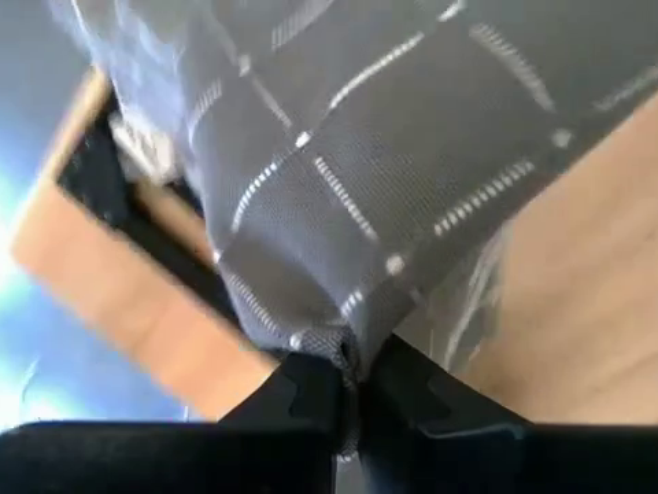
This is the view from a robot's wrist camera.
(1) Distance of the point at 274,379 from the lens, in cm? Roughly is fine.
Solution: 7 cm.
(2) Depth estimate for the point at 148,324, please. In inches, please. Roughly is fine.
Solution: 14 in.
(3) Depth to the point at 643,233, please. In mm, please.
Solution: 281 mm.
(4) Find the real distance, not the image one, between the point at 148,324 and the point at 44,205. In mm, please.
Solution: 126 mm.
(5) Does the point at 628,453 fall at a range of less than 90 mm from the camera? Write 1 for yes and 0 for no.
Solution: 1
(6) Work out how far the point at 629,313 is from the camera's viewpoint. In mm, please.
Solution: 299 mm.
